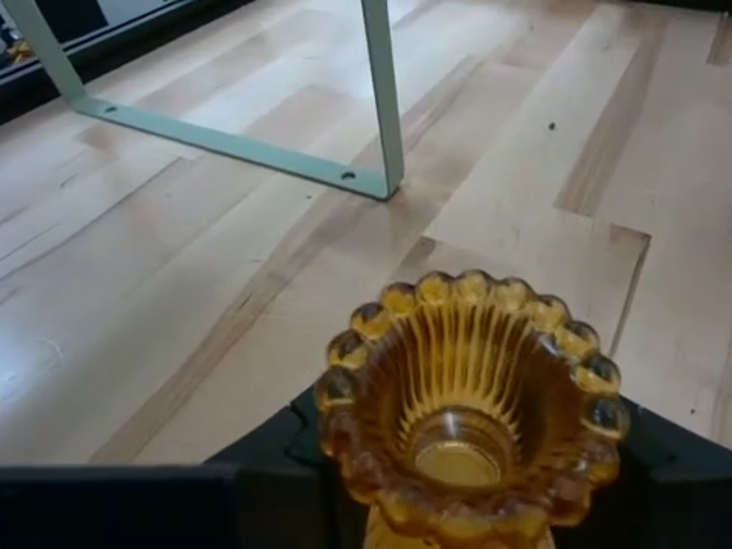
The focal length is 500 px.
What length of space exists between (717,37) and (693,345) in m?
0.283

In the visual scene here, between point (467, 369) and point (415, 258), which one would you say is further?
point (415, 258)

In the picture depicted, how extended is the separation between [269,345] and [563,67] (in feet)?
0.856

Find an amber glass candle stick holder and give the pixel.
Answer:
(468,404)

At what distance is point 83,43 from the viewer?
0.345 metres

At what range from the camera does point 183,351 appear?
0.181 m

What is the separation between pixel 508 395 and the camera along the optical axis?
2.99 inches

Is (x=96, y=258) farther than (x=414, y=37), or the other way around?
(x=414, y=37)

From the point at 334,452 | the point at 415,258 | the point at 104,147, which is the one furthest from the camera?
the point at 104,147

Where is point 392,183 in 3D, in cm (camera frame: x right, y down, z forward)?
(1.3, -4.2, 22.8)

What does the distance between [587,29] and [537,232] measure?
0.754ft

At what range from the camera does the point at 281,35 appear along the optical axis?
38.3 cm

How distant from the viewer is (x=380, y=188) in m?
0.234

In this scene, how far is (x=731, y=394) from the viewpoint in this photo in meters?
0.147

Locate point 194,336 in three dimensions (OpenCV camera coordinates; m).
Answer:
(-0.062, 0.023, 0.185)

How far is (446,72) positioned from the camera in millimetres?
319

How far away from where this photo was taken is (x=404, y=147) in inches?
10.28

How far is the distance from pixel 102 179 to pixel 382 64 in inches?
6.43
